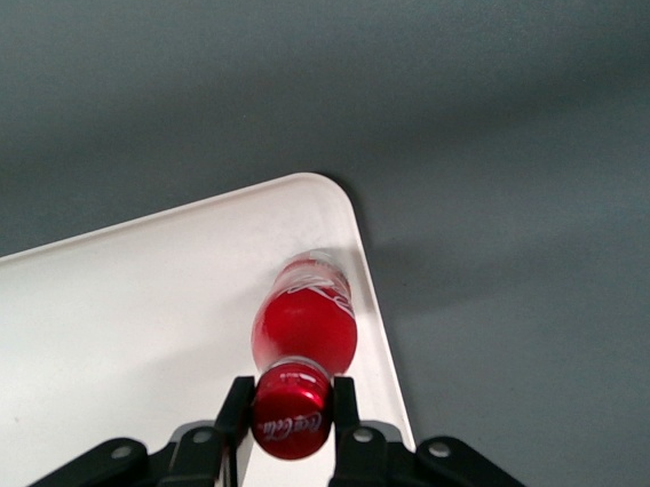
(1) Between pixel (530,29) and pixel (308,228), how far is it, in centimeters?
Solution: 19.9 cm
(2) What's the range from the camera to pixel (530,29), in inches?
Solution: 11.6 in
